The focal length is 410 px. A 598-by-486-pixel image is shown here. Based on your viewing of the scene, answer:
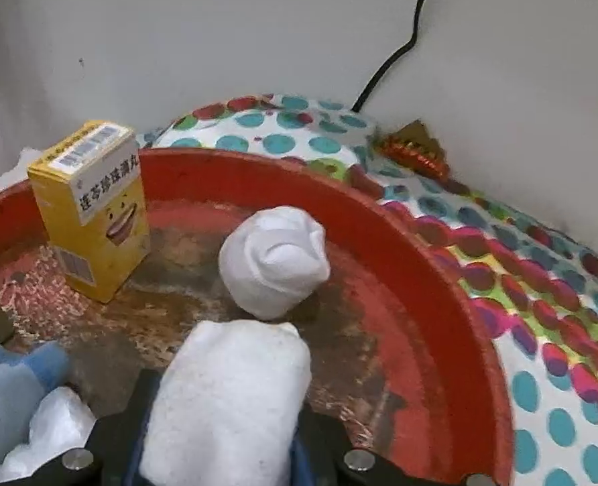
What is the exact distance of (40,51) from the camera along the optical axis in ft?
1.876

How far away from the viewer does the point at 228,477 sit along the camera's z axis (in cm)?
7.6

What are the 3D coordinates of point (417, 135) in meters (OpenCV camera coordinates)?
(0.108, -0.095, 0.351)

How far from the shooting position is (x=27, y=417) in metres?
0.130

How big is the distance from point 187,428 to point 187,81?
1.521ft

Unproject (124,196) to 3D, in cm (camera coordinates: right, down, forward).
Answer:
(-8.8, -2.5, 19.6)

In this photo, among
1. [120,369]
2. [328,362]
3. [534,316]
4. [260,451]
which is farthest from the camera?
[534,316]

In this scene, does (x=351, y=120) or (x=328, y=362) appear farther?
(x=351, y=120)

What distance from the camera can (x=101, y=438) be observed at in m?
0.073

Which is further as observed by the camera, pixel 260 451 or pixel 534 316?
pixel 534 316

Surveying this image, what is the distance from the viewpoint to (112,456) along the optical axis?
68 millimetres

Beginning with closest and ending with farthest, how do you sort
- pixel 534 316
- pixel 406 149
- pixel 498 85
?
pixel 534 316
pixel 498 85
pixel 406 149

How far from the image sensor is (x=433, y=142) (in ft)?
1.152

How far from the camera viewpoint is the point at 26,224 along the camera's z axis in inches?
9.08

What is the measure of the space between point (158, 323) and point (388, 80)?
0.927 ft

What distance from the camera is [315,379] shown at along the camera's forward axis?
196 millimetres

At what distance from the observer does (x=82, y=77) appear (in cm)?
55.6

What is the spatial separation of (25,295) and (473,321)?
24.9 cm

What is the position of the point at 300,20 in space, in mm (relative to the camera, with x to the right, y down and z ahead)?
(10, -210, 350)

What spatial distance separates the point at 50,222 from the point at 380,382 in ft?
0.607

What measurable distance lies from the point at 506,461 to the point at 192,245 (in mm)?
213

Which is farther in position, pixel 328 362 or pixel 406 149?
pixel 406 149
